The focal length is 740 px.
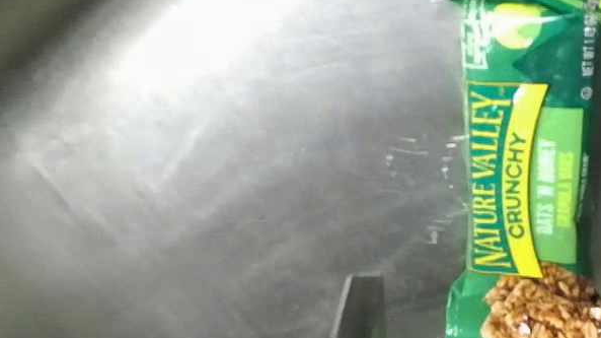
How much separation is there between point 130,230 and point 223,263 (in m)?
0.039

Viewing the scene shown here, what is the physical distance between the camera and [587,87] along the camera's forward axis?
21.8 centimetres

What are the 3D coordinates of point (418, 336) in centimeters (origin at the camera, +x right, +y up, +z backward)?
(4.5, -6.5, -28.1)

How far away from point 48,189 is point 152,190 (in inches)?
1.59

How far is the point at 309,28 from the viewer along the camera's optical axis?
0.255 m

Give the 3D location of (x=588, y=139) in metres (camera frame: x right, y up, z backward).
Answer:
(0.090, 0.010, -0.224)

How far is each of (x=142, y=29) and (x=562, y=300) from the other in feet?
0.564

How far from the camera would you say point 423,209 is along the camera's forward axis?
0.262 meters

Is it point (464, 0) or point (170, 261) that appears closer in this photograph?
point (464, 0)

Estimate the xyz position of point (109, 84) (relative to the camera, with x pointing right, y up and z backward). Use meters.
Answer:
(-0.067, 0.030, -0.289)

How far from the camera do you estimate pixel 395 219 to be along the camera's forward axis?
10.53 inches

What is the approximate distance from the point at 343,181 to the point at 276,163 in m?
0.025

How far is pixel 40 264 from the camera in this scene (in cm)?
30.9

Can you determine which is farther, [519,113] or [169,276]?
[169,276]

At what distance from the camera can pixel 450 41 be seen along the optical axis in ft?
0.782

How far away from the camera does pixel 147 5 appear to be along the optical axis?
271 millimetres

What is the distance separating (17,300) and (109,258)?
3.5 centimetres

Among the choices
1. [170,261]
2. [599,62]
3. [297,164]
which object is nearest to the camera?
[599,62]

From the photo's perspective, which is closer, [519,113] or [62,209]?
[519,113]

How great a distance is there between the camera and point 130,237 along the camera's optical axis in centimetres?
31.0

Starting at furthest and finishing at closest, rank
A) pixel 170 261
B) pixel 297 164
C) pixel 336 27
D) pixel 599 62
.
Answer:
pixel 170 261
pixel 297 164
pixel 336 27
pixel 599 62

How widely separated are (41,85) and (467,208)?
16.1 centimetres

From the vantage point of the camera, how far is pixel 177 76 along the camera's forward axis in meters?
0.278
